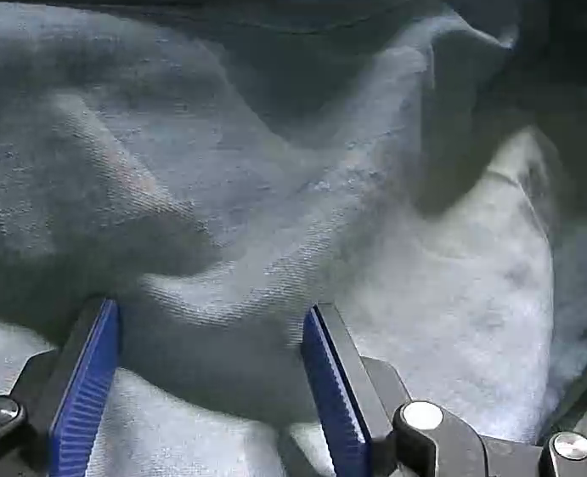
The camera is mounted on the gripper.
A string stretched from the spot at pixel column 257, row 116 to the spot at pixel column 285, row 291 would measure 6 centimetres.
Measured point to point, the spot at pixel column 127, row 150 and the spot at pixel column 127, row 325 are 4 centimetres apart.
The spot at pixel column 104, row 465 and the spot at pixel column 338, row 404 sit about 5 centimetres from each other.
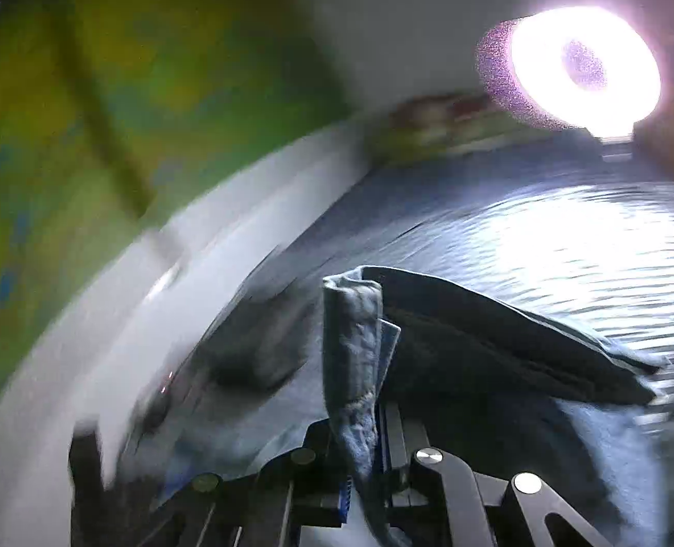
A string stretched from the spot at pixel column 270, row 62 to the spot at pixel column 97, row 287 would measure 119 centimetres.
Measured point to point, the spot at pixel column 329, row 218 and the spot at pixel column 248, row 338 are 83 centimetres apart.
The spot at pixel column 239, row 184 and the spot at pixel column 511, row 151 sit about 105 centimetres from each other.
